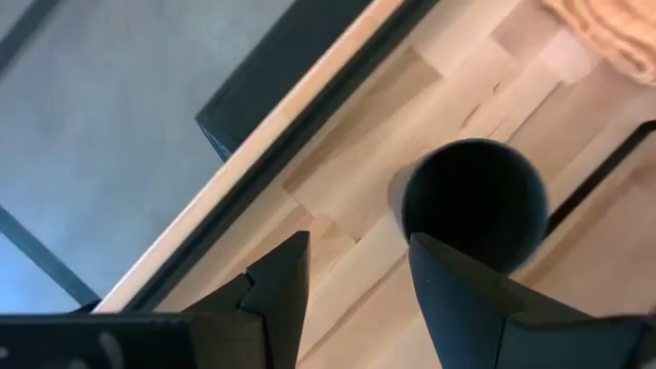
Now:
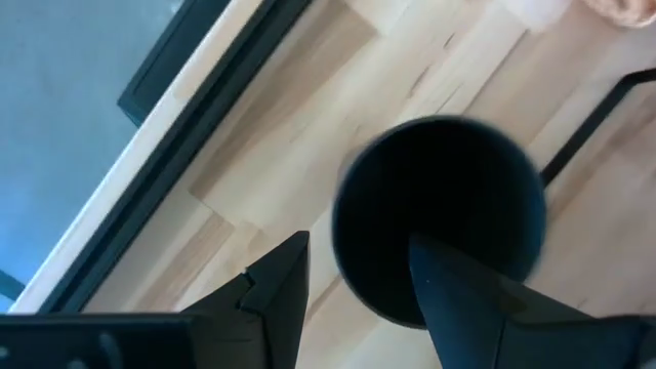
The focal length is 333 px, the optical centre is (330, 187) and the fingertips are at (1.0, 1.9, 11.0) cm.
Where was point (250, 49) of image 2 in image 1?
[344, 84]
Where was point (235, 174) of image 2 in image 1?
[320, 176]
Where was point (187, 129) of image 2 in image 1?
[290, 140]
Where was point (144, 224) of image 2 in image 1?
[243, 211]
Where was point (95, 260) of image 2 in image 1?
[200, 241]
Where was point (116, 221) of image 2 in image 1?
[222, 210]
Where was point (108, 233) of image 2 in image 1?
[215, 217]
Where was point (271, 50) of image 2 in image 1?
[357, 86]
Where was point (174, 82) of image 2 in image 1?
[284, 104]
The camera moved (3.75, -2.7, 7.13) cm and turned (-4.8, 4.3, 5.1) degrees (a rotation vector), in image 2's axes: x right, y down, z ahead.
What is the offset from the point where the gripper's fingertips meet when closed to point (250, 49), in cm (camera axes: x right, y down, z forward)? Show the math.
Same point in image 1: (344, 84)
Lens distortion: small
With the camera's turn undone = (344, 84) rotated by (4.8, -4.3, -5.1) degrees = (308, 53)
Disparity in x = 308 - 250 = 58 px
Pixels from centre = 308 - 330 = -22 px
Depth = (focal length × move right - pixels from centre × move ahead) / disparity = (333 × 3.75 - (-22) × 7.13) / 58 = (1248.75 - (-156.86)) / 58 = 1405.61 / 58 = 24.2 cm
Right of the camera = (x - centre x) × depth / focal length = (250 - 330) × 24.2 / 333 = -5.8 cm
Down from the camera = (y - centre y) × depth / focal length = (49 - 187) × 24.2 / 333 = -10.0 cm
From the fingertips = (right, down, depth) - fingertips = (-5.8, -10.0, 24.2) - (1.0, 1.9, 11.0) = (-6.8, -11.9, 13.2) cm
Between the fingers? no
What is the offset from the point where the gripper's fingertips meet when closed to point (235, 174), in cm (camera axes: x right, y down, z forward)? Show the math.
Same point in image 1: (320, 176)
Lens distortion: small
With the camera's turn undone = (320, 176) rotated by (4.8, -4.3, -5.1) degrees = (293, 150)
Disparity in x = 293 - 235 = 58 px
Pixels from centre = 293 - 330 = -37 px
Depth = (focal length × move right - pixels from centre × move ahead) / disparity = (333 × 3.75 - (-37) × 7.13) / 58 = (1248.75 - (-263.81)) / 58 = 1512.56 / 58 = 26.1 cm
Right of the camera = (x - centre x) × depth / focal length = (235 - 330) × 26.1 / 333 = -7.4 cm
Down from the camera = (y - centre y) × depth / focal length = (174 - 187) × 26.1 / 333 = -1.0 cm
From the fingertips = (right, down, depth) - fingertips = (-7.4, -1.0, 26.1) - (1.0, 1.9, 11.0) = (-8.4, -2.9, 15.1) cm
Between the fingers? no
